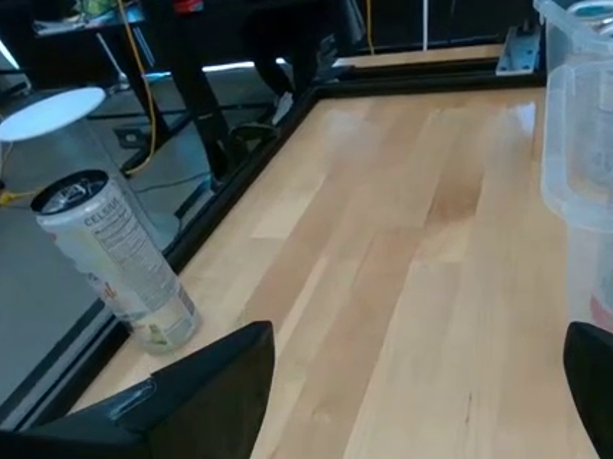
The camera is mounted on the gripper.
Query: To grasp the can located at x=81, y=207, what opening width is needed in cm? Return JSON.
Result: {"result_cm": 5.4}
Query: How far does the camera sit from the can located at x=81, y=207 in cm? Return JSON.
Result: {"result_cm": 31.0}
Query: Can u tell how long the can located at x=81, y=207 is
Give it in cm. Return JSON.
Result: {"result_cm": 16.0}
